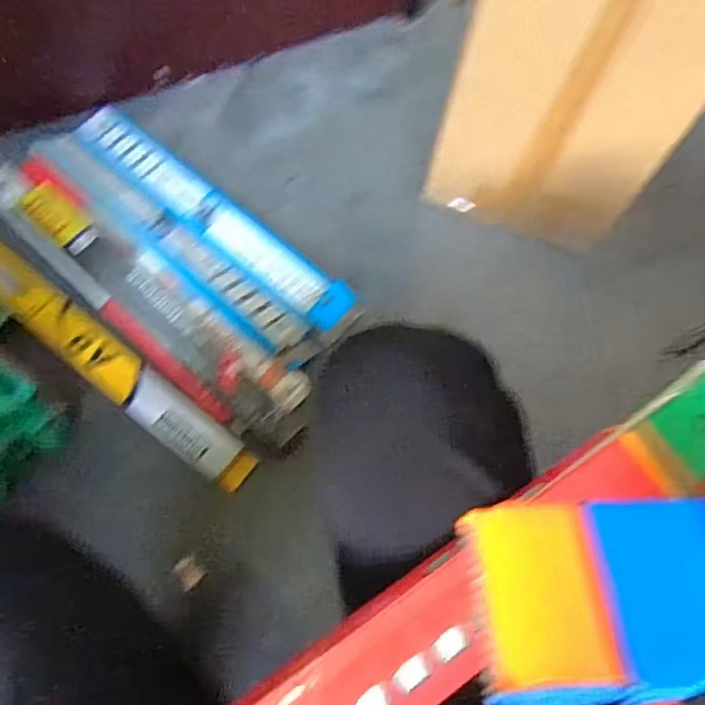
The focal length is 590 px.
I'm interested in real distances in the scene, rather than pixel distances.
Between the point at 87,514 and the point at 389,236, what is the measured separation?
0.589 metres

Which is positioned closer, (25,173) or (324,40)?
(25,173)

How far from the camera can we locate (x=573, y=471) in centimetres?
34.1

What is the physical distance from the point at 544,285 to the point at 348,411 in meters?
0.555

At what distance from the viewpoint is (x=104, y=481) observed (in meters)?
0.784

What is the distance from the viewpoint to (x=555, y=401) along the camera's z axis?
81.0cm

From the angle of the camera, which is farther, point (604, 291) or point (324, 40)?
point (324, 40)

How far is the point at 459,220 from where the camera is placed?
92.7 cm

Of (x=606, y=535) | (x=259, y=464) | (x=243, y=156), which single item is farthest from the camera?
(x=243, y=156)

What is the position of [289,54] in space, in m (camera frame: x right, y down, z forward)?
(-0.111, -0.528, 1.038)

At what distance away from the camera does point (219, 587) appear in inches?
28.53

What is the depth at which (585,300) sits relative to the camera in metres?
0.848

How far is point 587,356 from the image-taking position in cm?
83.4

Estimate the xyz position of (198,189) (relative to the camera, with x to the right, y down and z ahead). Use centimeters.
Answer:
(-23.6, -25.0, 89.7)

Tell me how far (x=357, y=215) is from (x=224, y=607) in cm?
59.0

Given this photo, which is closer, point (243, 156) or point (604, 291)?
point (604, 291)

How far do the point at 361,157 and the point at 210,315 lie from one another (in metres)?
0.366

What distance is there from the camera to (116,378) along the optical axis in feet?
2.565

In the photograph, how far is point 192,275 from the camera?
0.834 meters

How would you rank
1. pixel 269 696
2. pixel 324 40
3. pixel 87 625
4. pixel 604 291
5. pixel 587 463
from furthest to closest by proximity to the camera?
pixel 324 40, pixel 604 291, pixel 87 625, pixel 587 463, pixel 269 696

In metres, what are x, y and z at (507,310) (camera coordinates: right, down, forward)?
(0.231, -0.062, 0.874)

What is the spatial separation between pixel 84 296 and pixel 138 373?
5.84 inches

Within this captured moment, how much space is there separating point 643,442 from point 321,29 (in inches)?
40.23
